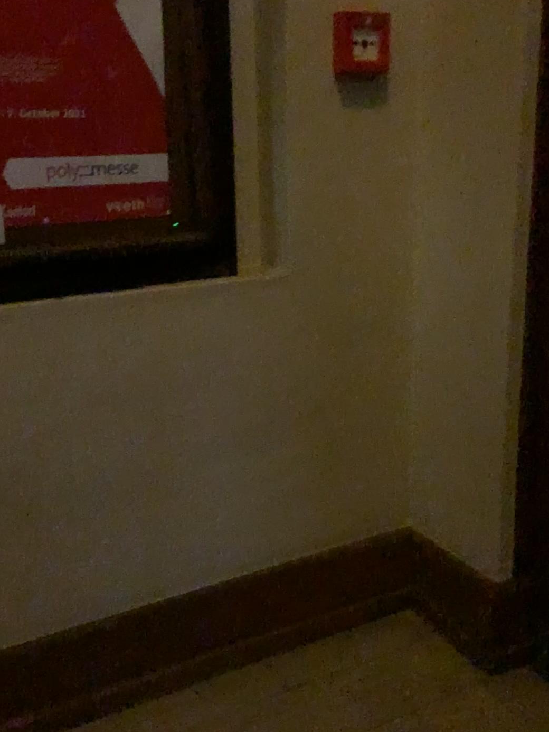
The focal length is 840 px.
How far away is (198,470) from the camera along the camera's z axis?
6.55ft

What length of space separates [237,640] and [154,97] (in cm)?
132

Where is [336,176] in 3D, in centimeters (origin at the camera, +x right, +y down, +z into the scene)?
(15, -45, 198)

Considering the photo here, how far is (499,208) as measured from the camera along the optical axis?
1.87 meters

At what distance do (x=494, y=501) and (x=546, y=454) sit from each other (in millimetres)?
167

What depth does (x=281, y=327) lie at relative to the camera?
79.2 inches

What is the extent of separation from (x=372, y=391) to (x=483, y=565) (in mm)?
507

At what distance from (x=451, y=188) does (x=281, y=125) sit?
1.47 ft

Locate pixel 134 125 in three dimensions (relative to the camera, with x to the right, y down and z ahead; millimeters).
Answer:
(-313, -539, 1843)

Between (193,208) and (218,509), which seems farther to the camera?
(218,509)

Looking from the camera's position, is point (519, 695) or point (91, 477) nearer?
point (91, 477)

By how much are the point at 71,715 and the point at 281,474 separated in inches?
28.5

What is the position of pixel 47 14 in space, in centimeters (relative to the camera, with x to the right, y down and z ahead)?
(-47, -73, 169)

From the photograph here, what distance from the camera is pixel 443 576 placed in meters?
2.26

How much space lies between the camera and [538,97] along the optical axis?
1801 millimetres

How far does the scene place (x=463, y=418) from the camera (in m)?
2.12

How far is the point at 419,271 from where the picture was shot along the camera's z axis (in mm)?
2131

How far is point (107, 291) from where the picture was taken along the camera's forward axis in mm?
1797

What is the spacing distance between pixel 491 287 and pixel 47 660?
1.30 m

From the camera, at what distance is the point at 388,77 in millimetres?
1986
